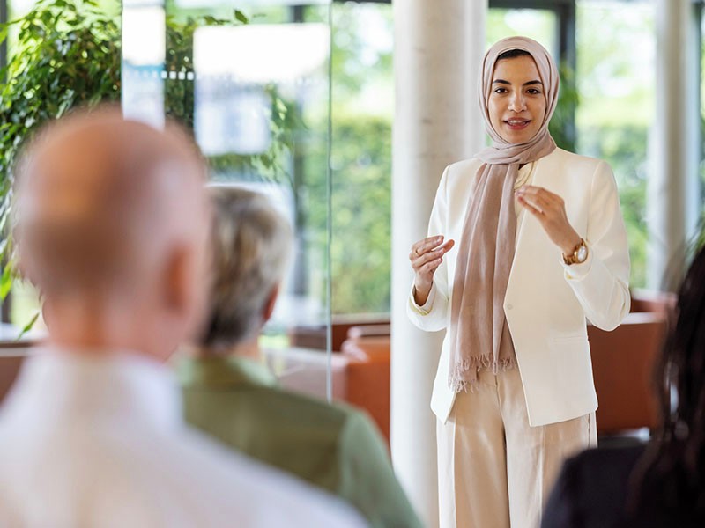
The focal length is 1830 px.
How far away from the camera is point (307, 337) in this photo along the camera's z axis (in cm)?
612

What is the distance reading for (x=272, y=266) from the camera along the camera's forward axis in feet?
8.07

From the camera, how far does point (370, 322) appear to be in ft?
37.3

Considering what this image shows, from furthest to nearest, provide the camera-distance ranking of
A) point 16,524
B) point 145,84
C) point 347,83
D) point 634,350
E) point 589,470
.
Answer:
point 347,83 > point 634,350 > point 145,84 > point 589,470 > point 16,524

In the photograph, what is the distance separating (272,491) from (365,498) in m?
0.96

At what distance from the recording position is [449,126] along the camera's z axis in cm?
639

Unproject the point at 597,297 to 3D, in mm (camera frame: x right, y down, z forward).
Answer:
(570, 77, 4269)

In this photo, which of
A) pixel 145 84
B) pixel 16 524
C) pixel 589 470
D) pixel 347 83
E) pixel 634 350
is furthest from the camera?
pixel 347 83

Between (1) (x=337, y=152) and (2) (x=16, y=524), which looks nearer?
(2) (x=16, y=524)

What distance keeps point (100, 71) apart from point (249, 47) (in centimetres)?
73

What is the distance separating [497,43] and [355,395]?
11.5ft

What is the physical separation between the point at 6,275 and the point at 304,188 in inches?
45.2

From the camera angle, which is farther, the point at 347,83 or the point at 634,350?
the point at 347,83

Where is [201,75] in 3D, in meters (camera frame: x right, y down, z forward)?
(-0.47, -0.59, 5.68)

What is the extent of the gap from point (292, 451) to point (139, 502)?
0.99m

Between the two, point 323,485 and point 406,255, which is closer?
point 323,485

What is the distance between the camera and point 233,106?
227 inches

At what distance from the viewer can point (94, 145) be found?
146 centimetres

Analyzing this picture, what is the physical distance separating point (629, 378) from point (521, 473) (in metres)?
5.62

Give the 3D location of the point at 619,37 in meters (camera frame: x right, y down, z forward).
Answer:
(2.19, -1.87, 15.06)

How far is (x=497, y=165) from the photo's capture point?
482 centimetres

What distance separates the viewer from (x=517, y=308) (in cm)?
453

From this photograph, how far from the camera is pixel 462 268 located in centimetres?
473
